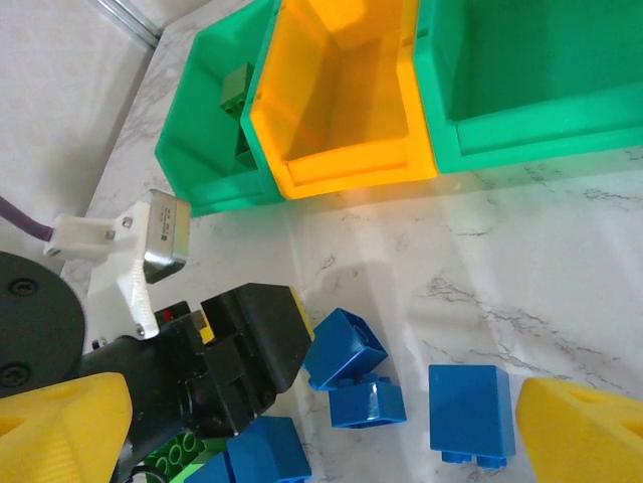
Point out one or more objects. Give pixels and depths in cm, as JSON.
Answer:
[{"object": "dark green brick", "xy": [238, 91], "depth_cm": 34.7}, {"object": "yellow bin", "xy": [342, 161], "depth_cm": 26.7}]

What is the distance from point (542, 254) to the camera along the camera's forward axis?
215mm

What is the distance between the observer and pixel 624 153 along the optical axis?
0.689 ft

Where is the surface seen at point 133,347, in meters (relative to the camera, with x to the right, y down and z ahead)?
(-0.088, 0.048, 0.183)

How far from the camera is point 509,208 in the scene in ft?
0.768

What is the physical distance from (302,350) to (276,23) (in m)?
0.249

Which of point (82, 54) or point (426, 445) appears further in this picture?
point (82, 54)

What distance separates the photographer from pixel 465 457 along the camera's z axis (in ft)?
0.593

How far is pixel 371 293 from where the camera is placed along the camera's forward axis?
266 mm

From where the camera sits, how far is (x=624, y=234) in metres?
0.197

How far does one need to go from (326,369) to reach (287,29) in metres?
0.252

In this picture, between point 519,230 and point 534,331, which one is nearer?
point 534,331

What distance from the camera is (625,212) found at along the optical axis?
0.200 m

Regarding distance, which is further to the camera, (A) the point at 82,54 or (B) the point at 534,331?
(A) the point at 82,54

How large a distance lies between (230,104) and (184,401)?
0.261 metres

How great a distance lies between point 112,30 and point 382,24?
0.584 metres

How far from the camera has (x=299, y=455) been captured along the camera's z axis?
0.804 feet

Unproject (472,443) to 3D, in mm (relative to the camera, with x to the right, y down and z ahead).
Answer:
(67, 87, 172)
